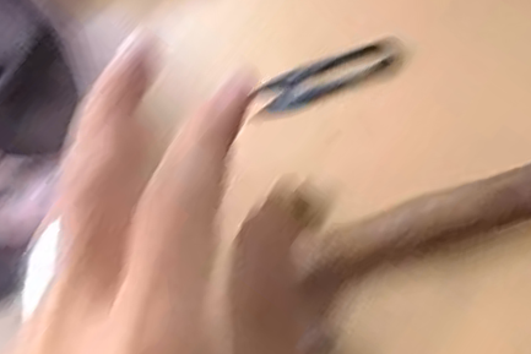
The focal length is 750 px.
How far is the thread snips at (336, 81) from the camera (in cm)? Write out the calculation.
Endpoints: (254, 107), (401, 47)
True size ≈ 10.5 cm
Size in the image = √((401 − 254)² + (107 − 47)²) = 159 px
Depth = focal length × true size ÷ size in the image = 750 × 10.5 ÷ 159 = 49.5 cm
